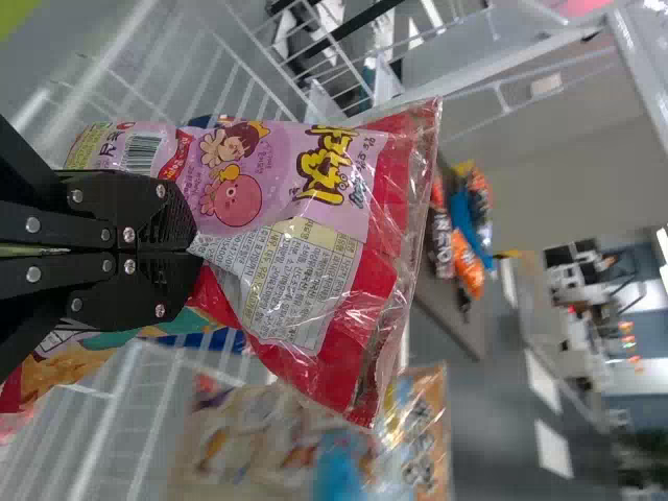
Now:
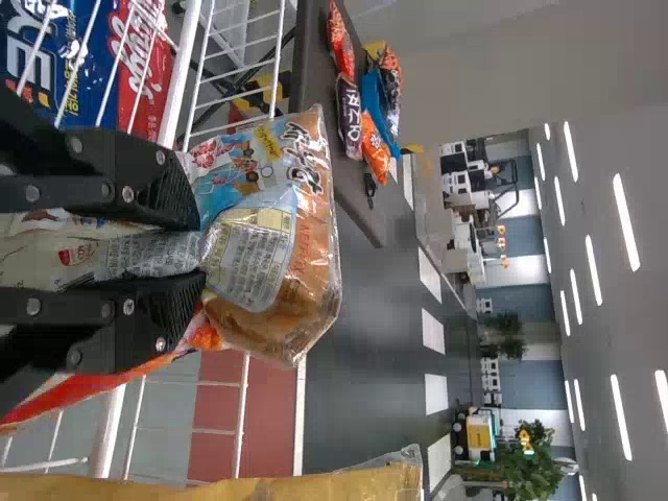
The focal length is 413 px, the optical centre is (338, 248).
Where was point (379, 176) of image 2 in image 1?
[473, 291]
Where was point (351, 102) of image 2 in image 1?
[440, 227]
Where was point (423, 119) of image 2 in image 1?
[516, 226]
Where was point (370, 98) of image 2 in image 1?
[460, 217]
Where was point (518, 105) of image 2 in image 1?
[620, 208]
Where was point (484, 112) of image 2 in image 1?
[583, 216]
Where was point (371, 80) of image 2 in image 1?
[459, 200]
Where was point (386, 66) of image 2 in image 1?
[474, 187]
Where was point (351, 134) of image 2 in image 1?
[441, 255]
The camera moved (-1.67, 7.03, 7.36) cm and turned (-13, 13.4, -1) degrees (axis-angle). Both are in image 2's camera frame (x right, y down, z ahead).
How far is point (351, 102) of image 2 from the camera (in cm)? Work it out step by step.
Match in image 1: (440, 227)
Lens distortion: small
Without the rotation = (440, 227) rotated by (13, -13.4, 1) degrees = (344, 133)
Shift in y = 133 − 102 = 31 px
Pixels from centre = 133 − 248 = -115 px
Depth = (focal length × move down − pixels from centre × move ahead) ÷ shift = (413 × 7.03 − (-115) × 7.36) ÷ 31 = (2903.39 − (-846.4)) ÷ 31 = 3749.79 ÷ 31 = 121.0 cm
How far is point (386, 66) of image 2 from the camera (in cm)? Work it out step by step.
Match in image 1: (474, 187)
Lens distortion: small
Without the rotation = (474, 187) rotated by (13, -13.4, 1) degrees = (379, 93)
Shift in y = 93 − 66 = 27 px
Pixels from centre = 93 − 248 = -155 px
Depth = (focal length × move down − pixels from centre × move ahead) ÷ shift = (413 × 7.03 − (-155) × 7.36) ÷ 27 = (2903.39 − (-1140.8)) ÷ 27 = 4044.19 ÷ 27 = 149.8 cm
